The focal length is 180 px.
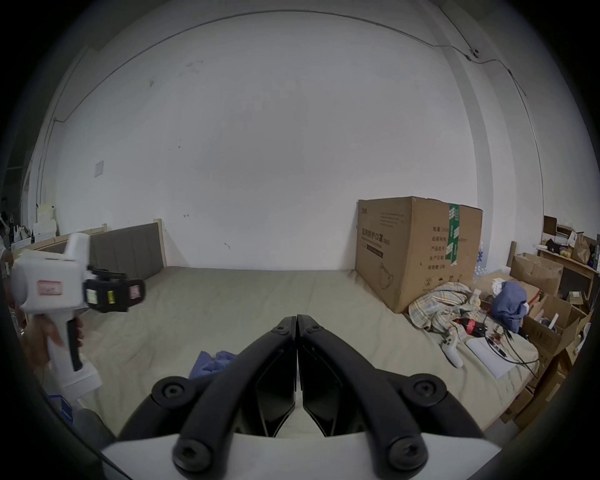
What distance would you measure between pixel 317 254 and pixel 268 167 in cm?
68.2

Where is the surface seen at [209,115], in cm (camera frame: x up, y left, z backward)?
(93.8, 67.8, -100.4)

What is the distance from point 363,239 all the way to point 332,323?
63.6cm

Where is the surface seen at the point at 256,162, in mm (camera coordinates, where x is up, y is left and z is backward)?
(523, 297, -1099)

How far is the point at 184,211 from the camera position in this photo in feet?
3.720

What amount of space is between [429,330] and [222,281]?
106.7cm

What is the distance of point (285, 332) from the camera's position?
3.32 inches

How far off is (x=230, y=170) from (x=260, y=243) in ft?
1.811

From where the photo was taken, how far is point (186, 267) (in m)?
1.178

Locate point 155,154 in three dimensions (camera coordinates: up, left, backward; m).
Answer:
(0.708, 1.190, -1.029)

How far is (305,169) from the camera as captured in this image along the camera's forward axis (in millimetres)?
1120

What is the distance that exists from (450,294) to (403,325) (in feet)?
0.864

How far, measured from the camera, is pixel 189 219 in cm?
114.7

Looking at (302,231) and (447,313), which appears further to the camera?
(302,231)

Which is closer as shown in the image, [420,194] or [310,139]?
[310,139]

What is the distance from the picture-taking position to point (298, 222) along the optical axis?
3.890 ft

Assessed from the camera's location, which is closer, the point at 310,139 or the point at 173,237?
the point at 310,139

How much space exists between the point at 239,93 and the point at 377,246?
4.691 feet

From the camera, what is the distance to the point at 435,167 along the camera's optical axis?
1.133 m

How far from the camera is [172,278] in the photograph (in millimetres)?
944

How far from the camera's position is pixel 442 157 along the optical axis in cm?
111.7
